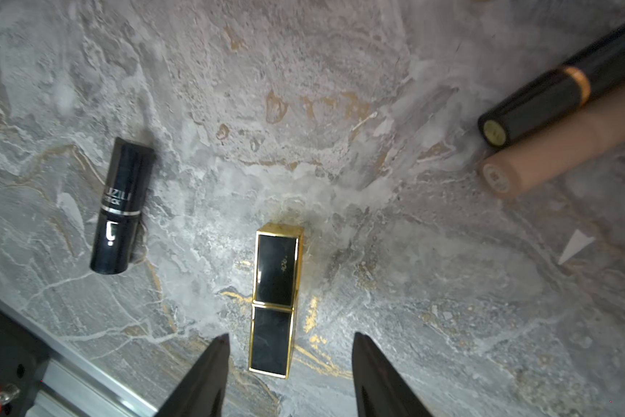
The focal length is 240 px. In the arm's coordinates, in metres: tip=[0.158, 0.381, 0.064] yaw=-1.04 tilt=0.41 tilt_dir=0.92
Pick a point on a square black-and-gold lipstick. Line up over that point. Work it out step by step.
Square black-and-gold lipstick: pixel (278, 299)
Going straight down, the gripper lands at: (316, 295)
Gap right in the picture ≈ -0.018 m
Gap up in the picture ≈ 0.006 m
Picture right, in the arm's axes = (cos(yaw), sin(yaw)) = (cos(-1.04), sin(-1.04)) = (0.506, -0.862)
Picture up, in the arm's axes = (-sin(yaw), cos(yaw)) = (0.862, 0.506)
Move = gap right * picture right + gap up * picture up = -0.018 * (0.506, -0.862) + 0.006 * (0.862, 0.506) = (-0.004, 0.019) m
New position = tip + move = (0.158, 0.381) + (-0.004, 0.019) = (0.154, 0.400) m
Distance to move = sqrt((-0.004)^2 + 0.019^2) = 0.019 m
Lined up before moving (within 0.02 m)? 0.019 < 0.02, so yes
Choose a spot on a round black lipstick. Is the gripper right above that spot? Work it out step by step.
Round black lipstick: pixel (121, 204)
Going straight down, the gripper lands at: (316, 295)
Gap right in the picture ≈ -0.111 m
Gap up in the picture ≈ 0.050 m
Picture right, in the arm's axes = (cos(yaw), sin(yaw)) = (cos(-1.04), sin(-1.04)) = (0.506, -0.862)
Picture up, in the arm's axes = (-sin(yaw), cos(yaw)) = (0.862, 0.506)
Move = gap right * picture right + gap up * picture up = -0.111 * (0.506, -0.862) + 0.050 * (0.862, 0.506) = (-0.013, 0.121) m
New position = tip + move = (0.158, 0.381) + (-0.013, 0.121) = (0.145, 0.502) m
Distance to move = sqrt((-0.013)^2 + 0.121^2) = 0.122 m
Lined up (within 0.02 m)? 0.122 >= 0.02, so no
